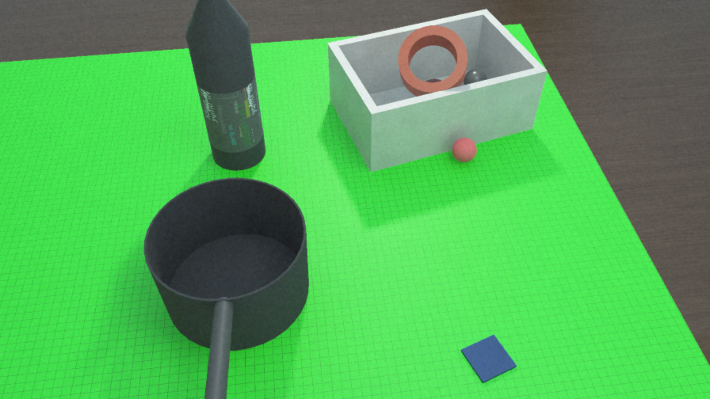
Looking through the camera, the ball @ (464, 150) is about 103 centimeters away.
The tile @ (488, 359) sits 81 centimeters from the camera.
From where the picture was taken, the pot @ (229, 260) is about 92 centimeters away.
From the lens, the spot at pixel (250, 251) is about 93 centimeters away.
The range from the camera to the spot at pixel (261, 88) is 120 centimeters.
